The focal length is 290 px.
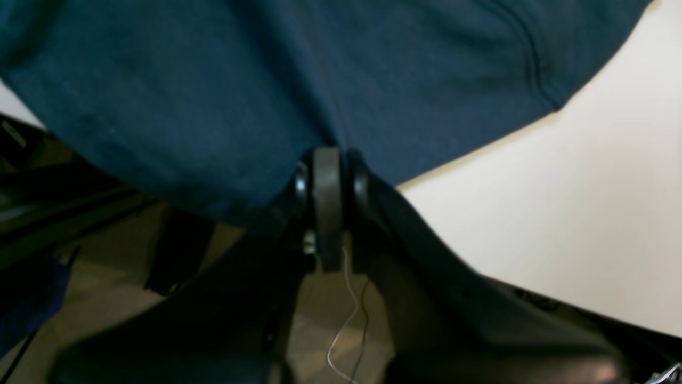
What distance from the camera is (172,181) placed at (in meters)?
0.114

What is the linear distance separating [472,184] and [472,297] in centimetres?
8.7

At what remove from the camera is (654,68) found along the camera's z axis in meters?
0.137

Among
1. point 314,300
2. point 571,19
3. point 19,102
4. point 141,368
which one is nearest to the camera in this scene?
point 141,368

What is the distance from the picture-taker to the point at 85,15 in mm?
97

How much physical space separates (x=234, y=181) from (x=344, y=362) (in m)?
1.088

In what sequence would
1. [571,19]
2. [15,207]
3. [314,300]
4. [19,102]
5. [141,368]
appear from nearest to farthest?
[141,368] → [19,102] → [571,19] → [15,207] → [314,300]

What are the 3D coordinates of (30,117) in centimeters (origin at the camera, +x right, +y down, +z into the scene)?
(-11.0, -2.7, 10.1)

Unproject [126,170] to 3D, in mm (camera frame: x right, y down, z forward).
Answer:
(-82, -8, 111)

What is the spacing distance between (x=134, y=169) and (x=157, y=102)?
27 mm

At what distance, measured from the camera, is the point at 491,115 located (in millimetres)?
129

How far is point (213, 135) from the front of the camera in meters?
0.111

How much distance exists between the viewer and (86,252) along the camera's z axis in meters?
0.768

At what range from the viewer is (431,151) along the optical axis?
126 millimetres

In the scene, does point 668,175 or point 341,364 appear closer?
point 668,175

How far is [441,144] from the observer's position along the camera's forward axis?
0.127 m

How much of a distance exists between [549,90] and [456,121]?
0.149 feet

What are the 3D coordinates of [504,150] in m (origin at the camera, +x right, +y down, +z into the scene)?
(0.074, -0.019, 0.131)

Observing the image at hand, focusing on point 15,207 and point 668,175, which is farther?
point 15,207

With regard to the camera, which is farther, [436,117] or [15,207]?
[15,207]

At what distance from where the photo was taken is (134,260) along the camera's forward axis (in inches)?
31.09

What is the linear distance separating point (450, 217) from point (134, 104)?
5.39 inches

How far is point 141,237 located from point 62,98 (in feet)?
2.697
